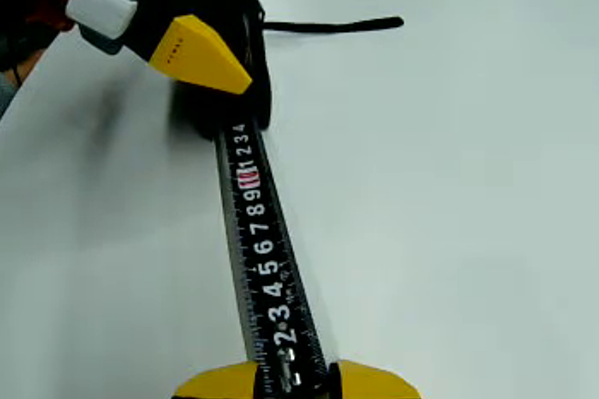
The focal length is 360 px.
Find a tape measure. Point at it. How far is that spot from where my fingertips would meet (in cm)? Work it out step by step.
Where the fingertips would meet: at (310, 350), depth ≈ 12.5 cm
Tape measure: at (281, 334), depth ≈ 11.7 cm
Ahead = object depth - fingertip depth = 11.7 - 12.5 = -0.8 cm
Right of the fingertips ≈ -1.0 cm
Down from the fingertips ≈ -1.0 cm
Total distance = √(ahead² + right² + down²) = √((-0.8)² + (-1.0)² + (-1.0)²) = 1.6 cm
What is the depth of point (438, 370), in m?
0.124
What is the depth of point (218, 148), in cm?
19.8
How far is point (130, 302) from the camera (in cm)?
14.6
